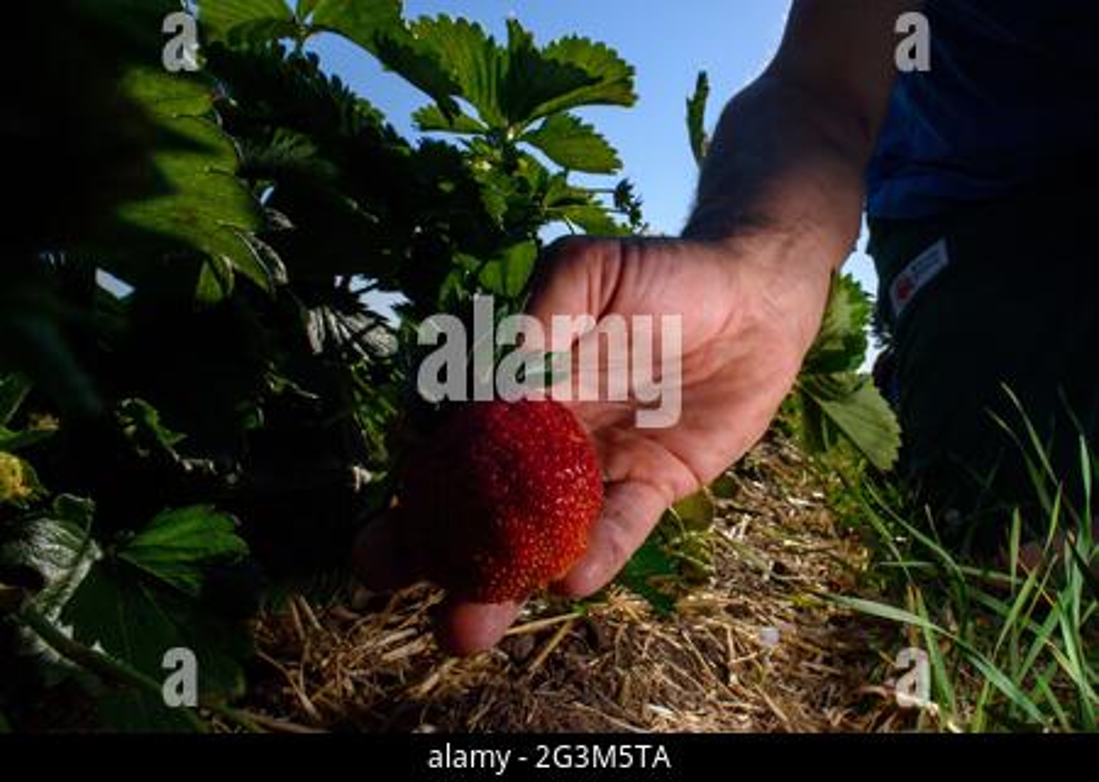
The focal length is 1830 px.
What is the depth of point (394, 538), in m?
0.493
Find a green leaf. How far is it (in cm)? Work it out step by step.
Pixel: (516, 72)
Edges: (382, 52), (633, 94)
Size in the image = sqrt((633 - 382)^2 + (94 - 52)^2) = 254 px
Actual size: about 8.3 cm
Depth = focal length * actual size / size in the image = 1830 * 8.3 / 254 = 59.8 cm
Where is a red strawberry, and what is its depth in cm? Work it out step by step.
Pixel: (504, 499)
Edges: (448, 587), (562, 406)
Size in the image = sqrt((562 - 448)^2 + (587 - 406)^2) = 214 px
Actual size: about 5.6 cm
Depth = focal length * actual size / size in the image = 1830 * 5.6 / 214 = 47.9 cm
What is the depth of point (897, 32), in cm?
72.9
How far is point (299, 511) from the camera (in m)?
0.522
